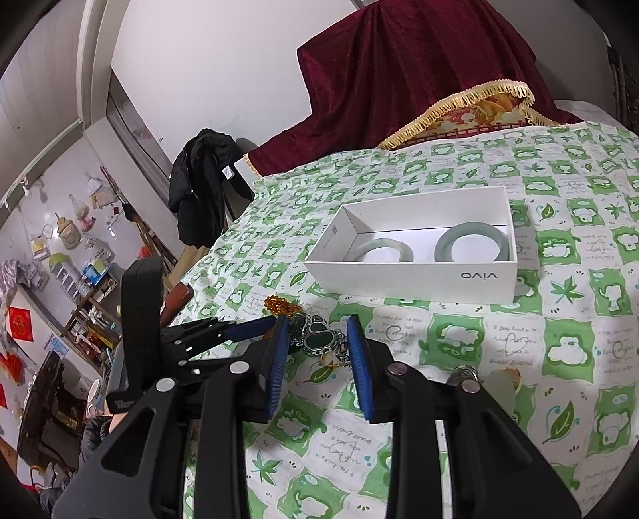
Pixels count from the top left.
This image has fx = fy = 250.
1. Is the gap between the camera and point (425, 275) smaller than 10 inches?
yes
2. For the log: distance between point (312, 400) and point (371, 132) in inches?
approx. 19.1 inches
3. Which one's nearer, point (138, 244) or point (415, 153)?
point (415, 153)
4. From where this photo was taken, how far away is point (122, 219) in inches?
approx. 82.8 inches
